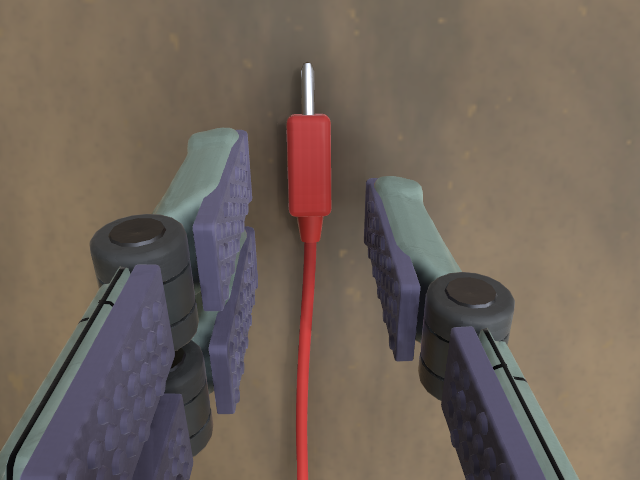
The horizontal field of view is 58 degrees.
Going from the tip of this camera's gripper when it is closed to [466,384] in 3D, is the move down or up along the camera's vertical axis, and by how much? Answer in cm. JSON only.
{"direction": "down", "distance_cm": 2.0}

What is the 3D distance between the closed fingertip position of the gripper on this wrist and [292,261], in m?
0.046

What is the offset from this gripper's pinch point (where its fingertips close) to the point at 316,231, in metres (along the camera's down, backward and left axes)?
(-0.004, -0.034, -0.001)

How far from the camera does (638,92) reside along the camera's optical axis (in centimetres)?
16.8

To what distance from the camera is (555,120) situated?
169mm

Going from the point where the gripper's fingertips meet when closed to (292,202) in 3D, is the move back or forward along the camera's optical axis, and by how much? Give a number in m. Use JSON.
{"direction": "forward", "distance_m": 0.028}

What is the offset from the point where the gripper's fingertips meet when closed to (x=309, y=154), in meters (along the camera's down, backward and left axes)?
(-0.025, -0.025, 0.001)

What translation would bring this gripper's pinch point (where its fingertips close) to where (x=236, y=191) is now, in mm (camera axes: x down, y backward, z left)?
(-11, 15, 15)

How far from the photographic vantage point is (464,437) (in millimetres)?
86

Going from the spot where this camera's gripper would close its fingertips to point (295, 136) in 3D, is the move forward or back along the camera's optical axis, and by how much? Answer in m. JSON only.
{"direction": "forward", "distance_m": 0.024}

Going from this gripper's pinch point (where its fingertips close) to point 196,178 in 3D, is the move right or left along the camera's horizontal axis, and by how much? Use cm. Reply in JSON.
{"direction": "left", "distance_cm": 2.1}

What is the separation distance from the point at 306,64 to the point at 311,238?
4.8 cm

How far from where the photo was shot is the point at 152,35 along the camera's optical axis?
16.0 cm

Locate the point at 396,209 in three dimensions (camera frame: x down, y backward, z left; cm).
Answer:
(-0.7, -12.7, -1.7)

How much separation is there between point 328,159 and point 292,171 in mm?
10

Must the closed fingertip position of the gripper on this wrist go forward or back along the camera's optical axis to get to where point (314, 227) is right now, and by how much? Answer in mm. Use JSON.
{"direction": "forward", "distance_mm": 33}

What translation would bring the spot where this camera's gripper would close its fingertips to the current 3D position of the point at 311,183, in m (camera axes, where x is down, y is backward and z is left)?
(-0.017, -0.027, 0.000)

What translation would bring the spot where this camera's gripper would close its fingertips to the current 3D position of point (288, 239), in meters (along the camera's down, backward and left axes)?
(-0.002, -0.043, 0.007)

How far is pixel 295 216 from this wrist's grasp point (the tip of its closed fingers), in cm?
3.2
